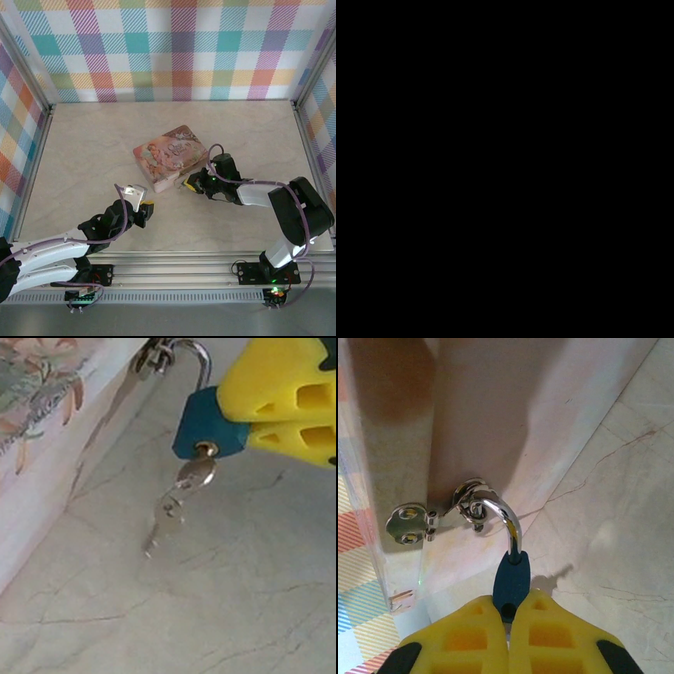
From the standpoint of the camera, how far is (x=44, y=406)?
14.8 centimetres

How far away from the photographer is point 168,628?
0.729 ft

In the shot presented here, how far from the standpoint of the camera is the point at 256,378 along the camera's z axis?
205 millimetres

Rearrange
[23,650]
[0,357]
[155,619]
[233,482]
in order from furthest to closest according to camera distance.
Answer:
[233,482] → [155,619] → [23,650] → [0,357]

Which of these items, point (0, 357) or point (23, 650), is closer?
point (0, 357)

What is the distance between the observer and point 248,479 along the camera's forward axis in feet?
0.947

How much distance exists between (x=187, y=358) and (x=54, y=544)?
15.0 cm

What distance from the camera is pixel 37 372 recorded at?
0.156 m

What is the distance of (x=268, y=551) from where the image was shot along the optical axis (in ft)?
0.865

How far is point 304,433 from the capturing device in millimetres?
217

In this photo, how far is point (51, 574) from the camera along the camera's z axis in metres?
0.221

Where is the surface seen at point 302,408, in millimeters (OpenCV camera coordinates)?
(40, -29, 204)

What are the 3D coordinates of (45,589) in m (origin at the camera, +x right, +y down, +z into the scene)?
(-0.044, 0.030, 0.216)

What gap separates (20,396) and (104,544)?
100 millimetres

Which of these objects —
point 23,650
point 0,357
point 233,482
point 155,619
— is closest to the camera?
point 0,357

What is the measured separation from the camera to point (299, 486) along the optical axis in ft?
0.972

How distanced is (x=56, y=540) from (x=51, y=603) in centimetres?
2.9

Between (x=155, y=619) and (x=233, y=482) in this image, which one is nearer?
(x=155, y=619)

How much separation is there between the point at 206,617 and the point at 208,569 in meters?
0.022

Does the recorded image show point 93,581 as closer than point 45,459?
No

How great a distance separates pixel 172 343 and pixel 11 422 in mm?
110

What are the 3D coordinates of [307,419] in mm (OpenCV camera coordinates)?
(42, -27, 208)
